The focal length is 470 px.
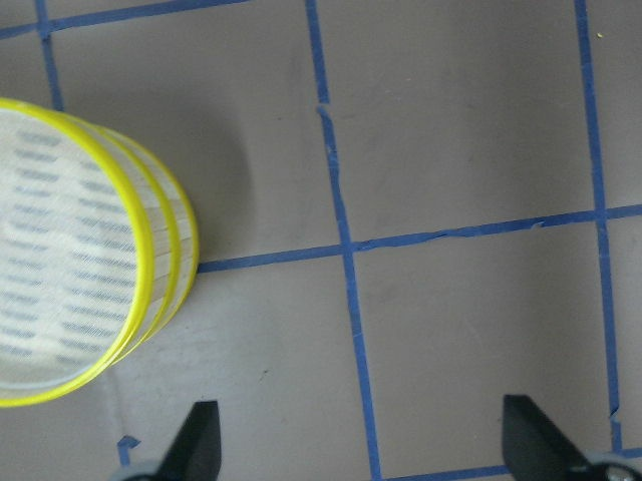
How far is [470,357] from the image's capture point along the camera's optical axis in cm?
44.3

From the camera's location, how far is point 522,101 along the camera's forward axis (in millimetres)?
417

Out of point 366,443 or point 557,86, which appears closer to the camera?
point 557,86

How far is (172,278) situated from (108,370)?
0.508ft

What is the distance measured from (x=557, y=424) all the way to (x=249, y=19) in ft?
1.560

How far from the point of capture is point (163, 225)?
1.145ft

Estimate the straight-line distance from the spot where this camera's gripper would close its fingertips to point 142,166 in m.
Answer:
0.275

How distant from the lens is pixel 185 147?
1.399 ft

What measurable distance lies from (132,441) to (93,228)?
23.3 centimetres

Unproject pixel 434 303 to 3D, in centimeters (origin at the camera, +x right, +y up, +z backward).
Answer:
(10.5, -5.9, -43.8)

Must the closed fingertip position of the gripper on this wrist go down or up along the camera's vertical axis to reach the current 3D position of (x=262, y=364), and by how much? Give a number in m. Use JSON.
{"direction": "down", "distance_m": 0.061}

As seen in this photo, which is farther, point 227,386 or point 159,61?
point 227,386

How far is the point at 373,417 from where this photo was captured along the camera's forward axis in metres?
0.451

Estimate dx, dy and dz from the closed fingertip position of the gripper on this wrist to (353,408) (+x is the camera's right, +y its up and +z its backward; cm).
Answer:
(1.8, -10.4, -29.0)

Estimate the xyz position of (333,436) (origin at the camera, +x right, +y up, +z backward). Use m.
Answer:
(0.010, -0.191, -0.454)

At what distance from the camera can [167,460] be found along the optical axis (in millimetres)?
113

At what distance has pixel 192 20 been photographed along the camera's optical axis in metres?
0.414

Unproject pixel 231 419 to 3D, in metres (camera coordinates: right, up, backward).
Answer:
(-0.089, -0.174, -0.453)

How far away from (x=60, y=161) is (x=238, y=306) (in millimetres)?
192

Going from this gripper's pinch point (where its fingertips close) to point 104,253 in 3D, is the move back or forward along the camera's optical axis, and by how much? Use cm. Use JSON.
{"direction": "forward", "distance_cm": 19.1}

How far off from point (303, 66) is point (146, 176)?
0.170 metres

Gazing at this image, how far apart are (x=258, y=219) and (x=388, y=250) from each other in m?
0.124

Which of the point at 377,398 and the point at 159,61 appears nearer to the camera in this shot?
the point at 159,61

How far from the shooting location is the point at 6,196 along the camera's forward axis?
349 mm

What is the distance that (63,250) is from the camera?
35.3cm
